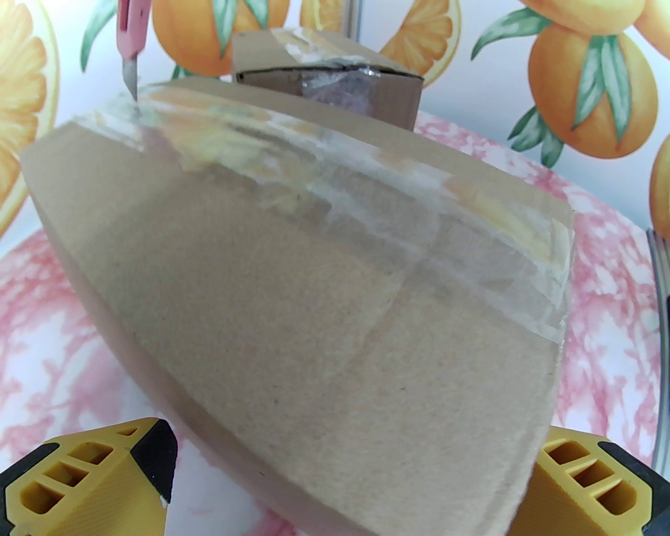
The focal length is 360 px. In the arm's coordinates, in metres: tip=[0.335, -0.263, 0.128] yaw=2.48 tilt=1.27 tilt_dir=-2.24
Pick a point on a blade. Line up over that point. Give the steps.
Blade: pixel (131, 78)
Spot straight below the gripper: (306, 495)
Offset right in the picture ≈ -0.090 m
Offset up in the picture ≈ 0.132 m
Picture right, in the arm's axes = (cos(yaw), sin(yaw)) = (cos(2.48), sin(2.48)) = (-0.789, 0.614)
Picture up, in the arm's axes = (-sin(yaw), cos(yaw)) = (-0.614, -0.789)
Move = offset right × picture right + offset up × picture up = -0.090 × (-0.789, 0.614) + 0.132 × (-0.614, -0.789) = (-0.010, -0.159) m
Target = tip + move = (0.335, -0.263) + (-0.010, -0.159) = (0.325, -0.422) m
Length of the move = √((-0.010)² + (-0.159)²) = 0.159 m
Already lined up (within 0.02 m)? 0.159 ≥ 0.02, so no
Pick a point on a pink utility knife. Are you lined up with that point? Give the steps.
Pink utility knife: pixel (129, 47)
Spot straight below the gripper: (306, 495)
Offset right in the picture ≈ -0.083 m
Offset up in the picture ≈ 0.122 m
Picture right, in the arm's axes = (cos(yaw), sin(yaw)) = (cos(2.48), sin(2.48)) = (-0.789, 0.614)
Picture up, in the arm's axes = (-sin(yaw), cos(yaw)) = (-0.614, -0.789)
Move = offset right × picture right + offset up × picture up = -0.083 × (-0.789, 0.614) + 0.122 × (-0.614, -0.789) = (-0.009, -0.147) m
Target = tip + move = (0.335, -0.263) + (-0.009, -0.147) = (0.326, -0.410) m
Length of the move = √((-0.009)² + (-0.147)²) = 0.147 m
Lined up (within 0.02 m)? 0.147 ≥ 0.02, so no
